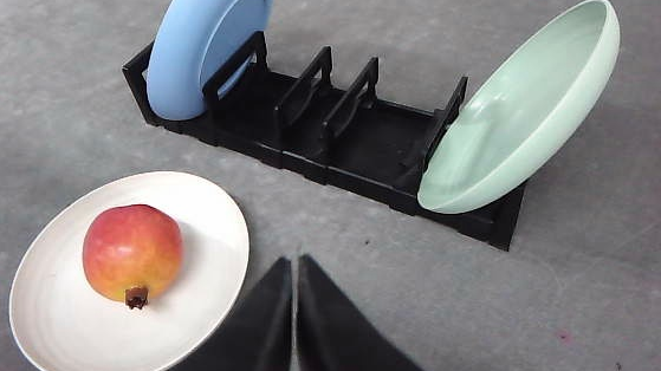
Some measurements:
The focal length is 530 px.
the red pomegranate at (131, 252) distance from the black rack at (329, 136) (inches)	8
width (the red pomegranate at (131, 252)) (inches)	3
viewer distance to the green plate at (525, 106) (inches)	18
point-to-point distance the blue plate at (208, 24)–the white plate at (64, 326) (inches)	11
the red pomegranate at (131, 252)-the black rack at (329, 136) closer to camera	red pomegranate
